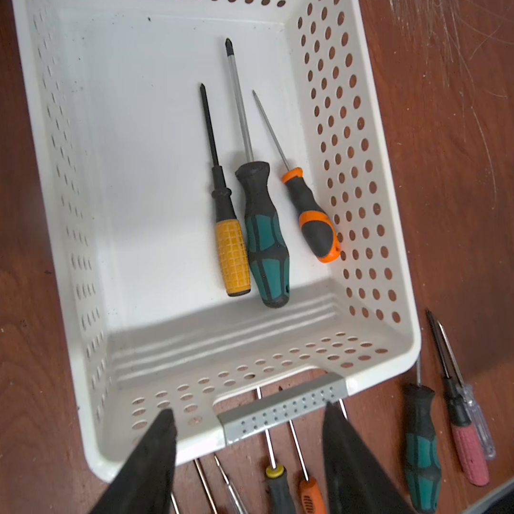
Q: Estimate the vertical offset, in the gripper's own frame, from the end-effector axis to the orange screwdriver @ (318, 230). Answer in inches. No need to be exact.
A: Down: 1 inch.
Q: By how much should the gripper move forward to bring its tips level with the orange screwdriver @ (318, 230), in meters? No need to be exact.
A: 0.18 meters.
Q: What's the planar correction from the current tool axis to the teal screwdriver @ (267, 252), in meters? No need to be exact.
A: Shift 0.01 meters to the right and 0.03 meters down.
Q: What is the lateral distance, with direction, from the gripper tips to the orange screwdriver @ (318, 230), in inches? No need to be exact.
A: Right: 2 inches.
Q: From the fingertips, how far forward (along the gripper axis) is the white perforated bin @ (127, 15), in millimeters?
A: 237 millimeters.
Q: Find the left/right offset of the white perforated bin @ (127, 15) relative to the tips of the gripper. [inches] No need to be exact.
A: Left: 4 inches.
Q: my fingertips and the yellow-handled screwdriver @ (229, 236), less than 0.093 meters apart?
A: No.
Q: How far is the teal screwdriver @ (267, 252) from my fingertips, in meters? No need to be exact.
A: 0.15 meters.
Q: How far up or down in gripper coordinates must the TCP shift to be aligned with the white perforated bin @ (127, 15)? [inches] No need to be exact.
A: Up: 5 inches.
